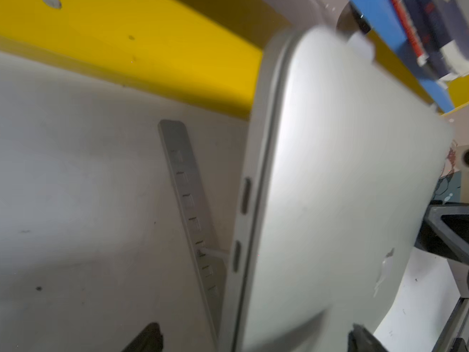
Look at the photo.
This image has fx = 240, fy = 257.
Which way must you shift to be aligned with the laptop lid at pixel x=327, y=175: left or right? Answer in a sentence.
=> To bring the tool in line with the laptop lid at pixel x=327, y=175, nudge it right.
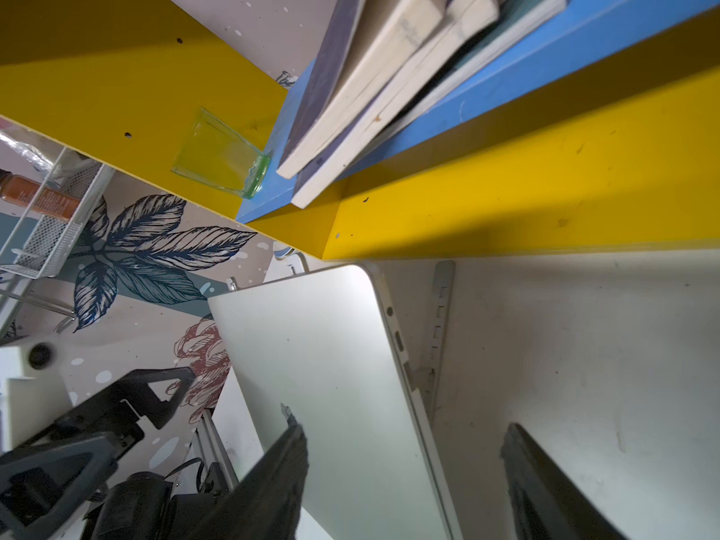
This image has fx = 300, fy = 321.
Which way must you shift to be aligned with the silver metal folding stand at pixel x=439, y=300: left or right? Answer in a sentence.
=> To bring the tool in line with the silver metal folding stand at pixel x=439, y=300, nudge it right.
